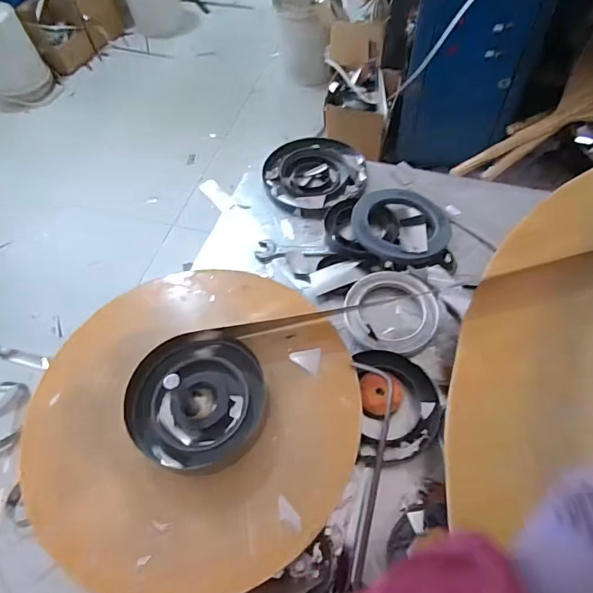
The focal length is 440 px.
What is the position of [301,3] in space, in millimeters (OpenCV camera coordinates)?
(21, -1283, 1904)

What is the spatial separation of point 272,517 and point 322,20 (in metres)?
2.05

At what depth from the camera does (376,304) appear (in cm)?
66.2

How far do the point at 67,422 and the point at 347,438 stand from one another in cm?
32.8

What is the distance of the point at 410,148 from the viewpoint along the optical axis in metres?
1.72

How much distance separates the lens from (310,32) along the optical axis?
1.96 meters

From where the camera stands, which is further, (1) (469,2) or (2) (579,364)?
(1) (469,2)

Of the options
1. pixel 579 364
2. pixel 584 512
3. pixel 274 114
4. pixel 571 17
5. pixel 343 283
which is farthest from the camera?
pixel 274 114

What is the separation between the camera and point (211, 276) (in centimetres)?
61.9

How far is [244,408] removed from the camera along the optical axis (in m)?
0.51

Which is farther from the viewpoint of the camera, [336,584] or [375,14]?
[375,14]

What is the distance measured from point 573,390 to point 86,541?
0.56 metres

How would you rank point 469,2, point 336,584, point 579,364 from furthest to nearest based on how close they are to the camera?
point 469,2, point 579,364, point 336,584

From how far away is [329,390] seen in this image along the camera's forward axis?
1.744 ft

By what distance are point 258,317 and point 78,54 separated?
253.5cm

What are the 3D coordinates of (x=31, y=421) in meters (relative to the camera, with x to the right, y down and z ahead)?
(-0.314, 0.149, 0.517)

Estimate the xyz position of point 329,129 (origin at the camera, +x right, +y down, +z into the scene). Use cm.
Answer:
(13.4, -68.5, 178.0)

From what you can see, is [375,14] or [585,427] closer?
[585,427]

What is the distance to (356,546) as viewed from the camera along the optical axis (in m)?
0.48

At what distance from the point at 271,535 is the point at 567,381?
383 mm

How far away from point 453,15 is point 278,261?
1173 mm

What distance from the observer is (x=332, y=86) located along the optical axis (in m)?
1.76

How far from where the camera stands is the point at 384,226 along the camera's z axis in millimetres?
729
